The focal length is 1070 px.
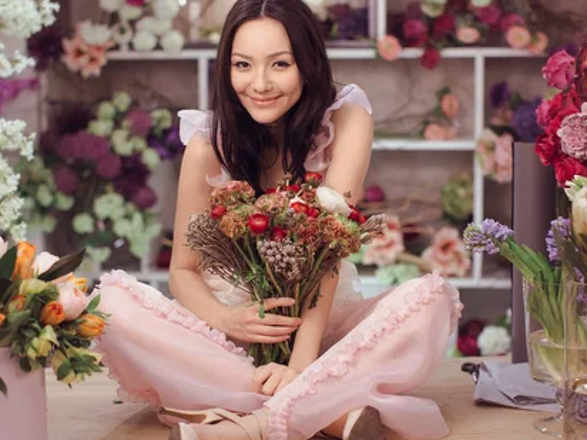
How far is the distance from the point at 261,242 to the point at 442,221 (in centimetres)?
212

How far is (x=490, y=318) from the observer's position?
4104 mm

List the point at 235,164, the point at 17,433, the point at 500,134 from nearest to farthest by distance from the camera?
the point at 17,433 < the point at 235,164 < the point at 500,134

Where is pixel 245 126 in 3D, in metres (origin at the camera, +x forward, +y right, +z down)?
(2.37, -0.11, -0.21)

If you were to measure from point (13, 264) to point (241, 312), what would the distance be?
0.52 metres

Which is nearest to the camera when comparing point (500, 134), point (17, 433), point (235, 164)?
point (17, 433)

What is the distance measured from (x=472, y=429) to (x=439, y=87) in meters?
2.14

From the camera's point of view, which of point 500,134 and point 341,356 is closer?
point 341,356

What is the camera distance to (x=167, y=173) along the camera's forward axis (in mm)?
4141

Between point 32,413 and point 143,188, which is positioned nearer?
point 32,413

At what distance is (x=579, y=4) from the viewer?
397cm

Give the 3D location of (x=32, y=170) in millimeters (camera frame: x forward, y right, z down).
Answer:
(3896, -951, -181)

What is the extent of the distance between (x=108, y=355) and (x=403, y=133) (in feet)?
7.16

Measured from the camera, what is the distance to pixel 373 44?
151 inches

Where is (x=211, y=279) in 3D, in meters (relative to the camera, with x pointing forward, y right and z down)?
(2.38, -0.18, 0.13)

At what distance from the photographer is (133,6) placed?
3935 mm

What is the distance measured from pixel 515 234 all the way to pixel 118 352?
3.12ft

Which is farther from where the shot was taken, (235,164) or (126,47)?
(126,47)

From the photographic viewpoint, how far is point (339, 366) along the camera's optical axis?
80.9 inches

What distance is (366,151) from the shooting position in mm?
2326

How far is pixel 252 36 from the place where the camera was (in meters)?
2.22

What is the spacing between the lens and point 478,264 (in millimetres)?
3852

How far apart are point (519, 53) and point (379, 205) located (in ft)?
2.50
